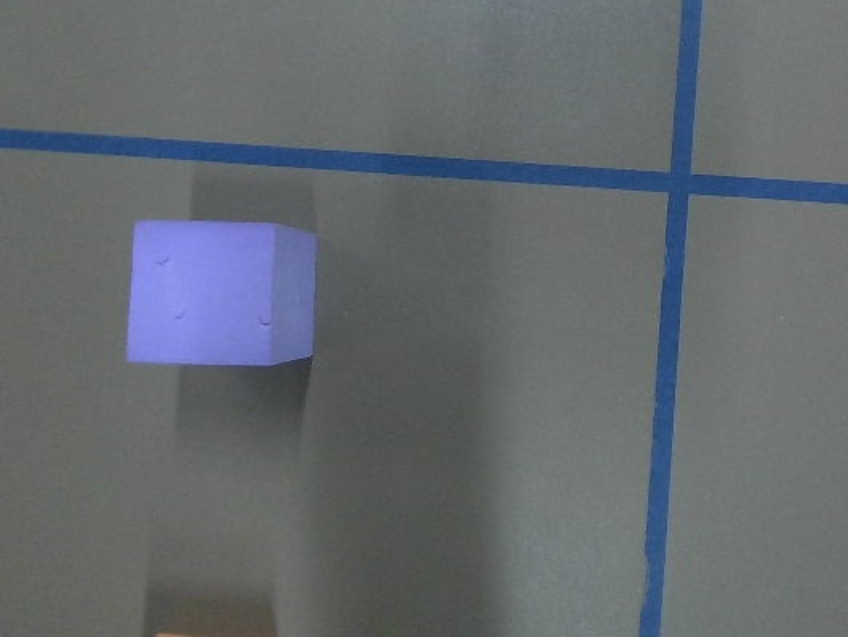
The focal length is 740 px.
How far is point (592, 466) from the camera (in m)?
0.360
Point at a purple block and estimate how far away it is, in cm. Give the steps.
Location: (221, 288)
Edges: (132, 290), (314, 296)
Size in the image = sqrt((314 - 132)^2 + (296 - 290)^2) = 182 px
Actual size: about 8.0 cm
Depth = focal length * actual size / size in the image = 740 * 8.0 / 182 = 32.5 cm
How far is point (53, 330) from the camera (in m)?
0.373
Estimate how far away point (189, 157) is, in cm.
37.7
